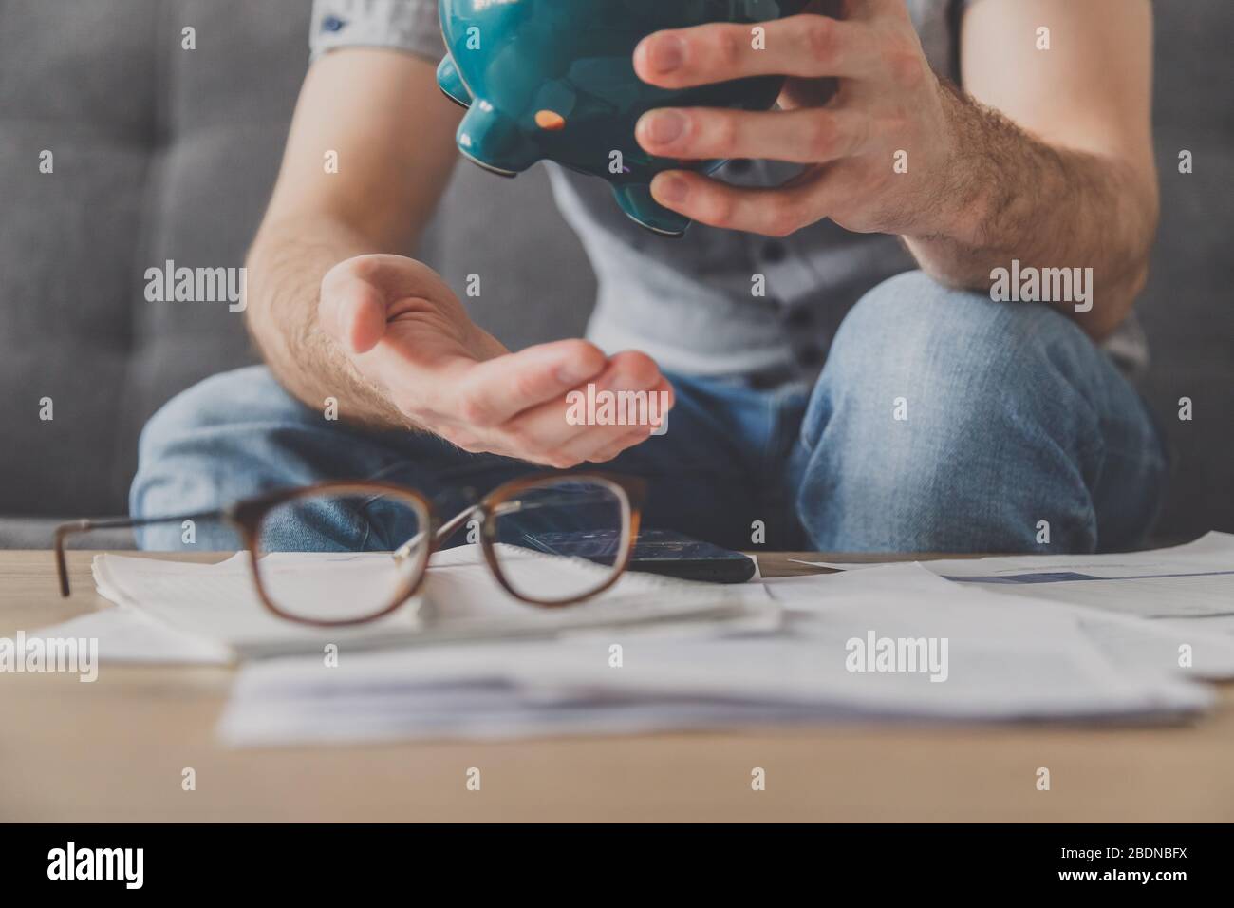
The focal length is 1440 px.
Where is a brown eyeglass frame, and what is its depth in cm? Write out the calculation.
Pixel: (436, 531)
Opposite edges: (56, 541), (638, 526)
Size in the image = sqrt((638 - 56)^2 + (541 - 526)^2) = 582 px
Physical size ≈ 18.1 cm
Distance from the camera = focal length * physical size / size in the image = 1440 * 18.1 / 582 = 44.8 cm
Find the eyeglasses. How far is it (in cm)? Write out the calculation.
Pixel: (416, 538)
Opposite edges: (56, 553), (633, 533)
Size in the image = sqrt((633 - 56)^2 + (553 - 533)^2) = 577 px
Physical size ≈ 20.2 cm
Distance from the camera = focal length * physical size / size in the image = 1440 * 20.2 / 577 = 50.4 cm
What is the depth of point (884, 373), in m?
0.686
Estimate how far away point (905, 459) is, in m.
0.672
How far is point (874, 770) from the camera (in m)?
0.361
